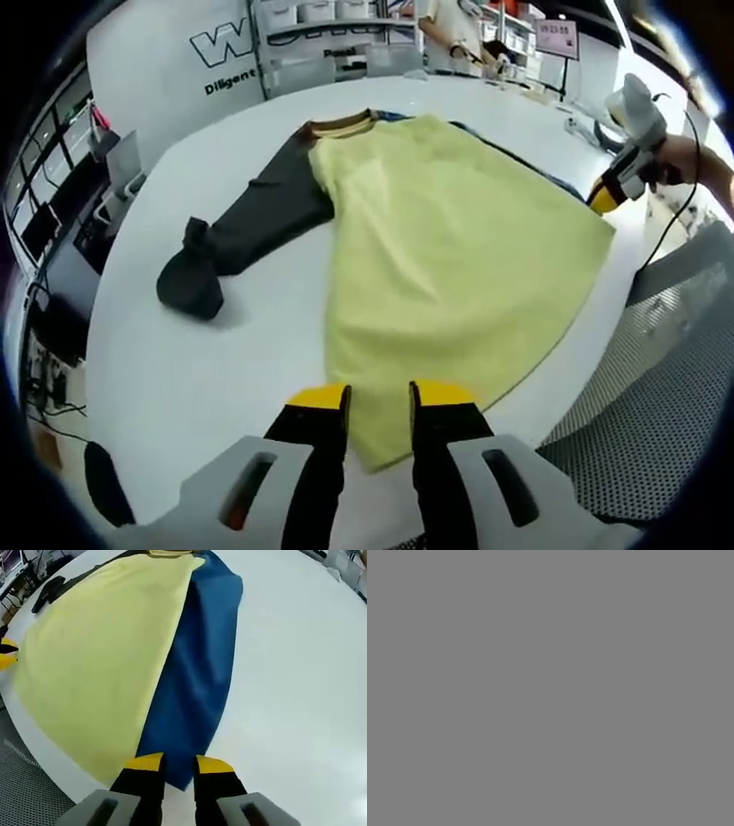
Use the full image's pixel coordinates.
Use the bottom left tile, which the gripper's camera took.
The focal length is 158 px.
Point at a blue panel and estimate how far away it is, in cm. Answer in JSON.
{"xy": [200, 661], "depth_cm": 14.5}
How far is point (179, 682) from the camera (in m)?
0.140
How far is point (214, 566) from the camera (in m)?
0.215
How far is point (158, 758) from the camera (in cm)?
9.9
